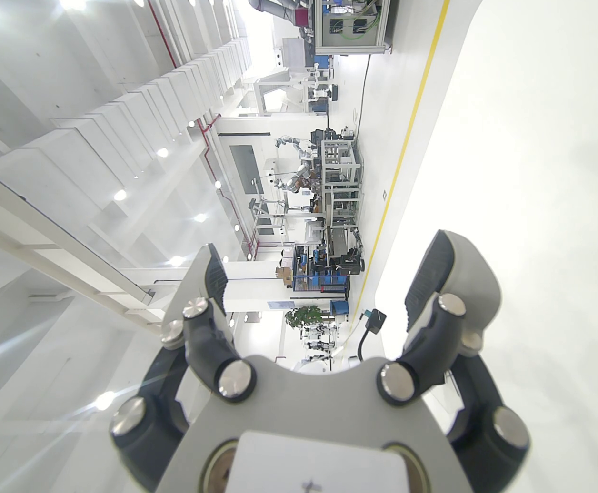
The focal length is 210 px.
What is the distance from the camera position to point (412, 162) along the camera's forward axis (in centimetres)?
190.2

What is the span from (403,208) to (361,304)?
8.889 feet

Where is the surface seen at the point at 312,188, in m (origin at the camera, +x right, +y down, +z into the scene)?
(0.296, -1.207, 4.283)

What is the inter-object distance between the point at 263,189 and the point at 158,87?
383.8 centimetres

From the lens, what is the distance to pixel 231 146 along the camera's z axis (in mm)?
6680

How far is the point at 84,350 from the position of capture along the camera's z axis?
4303 millimetres

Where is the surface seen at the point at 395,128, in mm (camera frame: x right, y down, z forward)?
(1122, -1360, 2228)

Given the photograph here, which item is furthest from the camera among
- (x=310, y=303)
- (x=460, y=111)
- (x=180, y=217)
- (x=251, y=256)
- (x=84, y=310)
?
(x=251, y=256)

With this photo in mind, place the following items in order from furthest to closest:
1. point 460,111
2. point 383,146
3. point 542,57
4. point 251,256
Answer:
point 251,256 > point 383,146 > point 460,111 > point 542,57

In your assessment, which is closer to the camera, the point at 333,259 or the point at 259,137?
the point at 333,259

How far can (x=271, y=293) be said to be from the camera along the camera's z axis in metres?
5.928

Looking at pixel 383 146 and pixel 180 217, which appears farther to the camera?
pixel 180 217

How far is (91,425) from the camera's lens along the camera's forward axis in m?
4.320

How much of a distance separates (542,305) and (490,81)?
31.8 centimetres

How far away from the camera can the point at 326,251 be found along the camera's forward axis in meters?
4.640

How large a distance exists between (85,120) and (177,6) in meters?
3.943

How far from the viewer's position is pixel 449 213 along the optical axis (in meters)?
0.388

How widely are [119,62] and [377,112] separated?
4.520 m

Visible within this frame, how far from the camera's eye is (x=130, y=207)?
412.3 cm

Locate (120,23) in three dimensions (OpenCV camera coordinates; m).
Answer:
(-3.049, -3.845, 3.616)

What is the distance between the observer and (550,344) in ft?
0.721

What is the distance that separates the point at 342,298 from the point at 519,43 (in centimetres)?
599.3

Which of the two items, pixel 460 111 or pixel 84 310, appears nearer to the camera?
pixel 460 111
